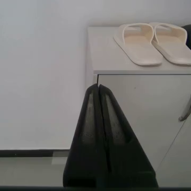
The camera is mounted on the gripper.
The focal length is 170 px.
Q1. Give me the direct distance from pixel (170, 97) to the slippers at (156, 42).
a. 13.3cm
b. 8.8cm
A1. a.

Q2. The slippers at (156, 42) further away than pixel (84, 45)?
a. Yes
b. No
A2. b.

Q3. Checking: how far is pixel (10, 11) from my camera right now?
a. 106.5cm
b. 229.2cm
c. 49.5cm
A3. c.

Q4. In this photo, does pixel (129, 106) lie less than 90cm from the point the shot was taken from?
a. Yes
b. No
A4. a.

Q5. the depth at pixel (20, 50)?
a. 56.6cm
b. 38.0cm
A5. a.

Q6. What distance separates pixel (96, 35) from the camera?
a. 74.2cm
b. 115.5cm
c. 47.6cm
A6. c.

